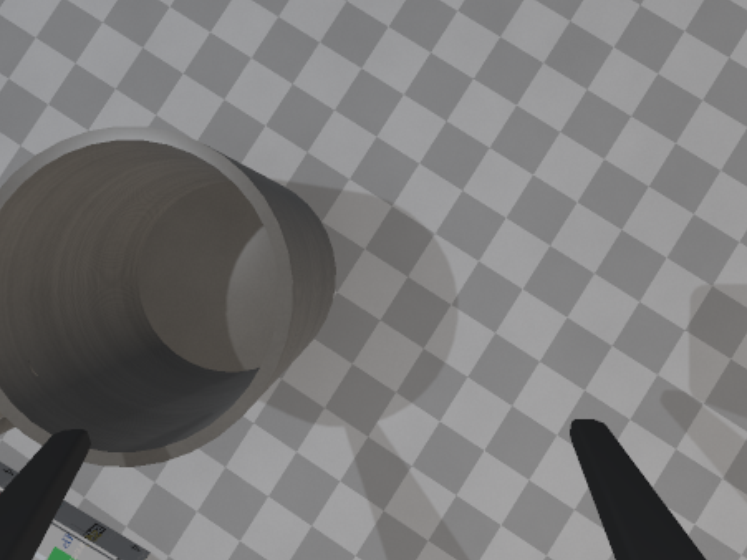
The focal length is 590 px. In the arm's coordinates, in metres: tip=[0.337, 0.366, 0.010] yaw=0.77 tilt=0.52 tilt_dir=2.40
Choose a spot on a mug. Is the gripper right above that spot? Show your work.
Mug: at (134, 297)
Where the gripper would land: (362, 347)
Offset right in the image ≈ -0.077 m
Offset up in the image ≈ 0.019 m
Image right, in the arm's axes = (cos(yaw), sin(yaw)) = (cos(0.77), sin(0.77)) = (0.718, 0.696)
Image up, in the arm's axes = (-sin(yaw), cos(yaw)) = (-0.696, 0.718)
Move = offset right × image right + offset up × image up = -0.077 × (0.718, 0.696) + 0.019 × (-0.696, 0.718) = (-0.069, -0.040) m
Target = tip + move = (0.337, 0.366) + (-0.069, -0.040) = (0.268, 0.326) m
Length of the move = √((-0.069)² + (-0.040)²) = 0.080 m
Lined up (within 0.02 m)? 0.080 ≥ 0.02, so no
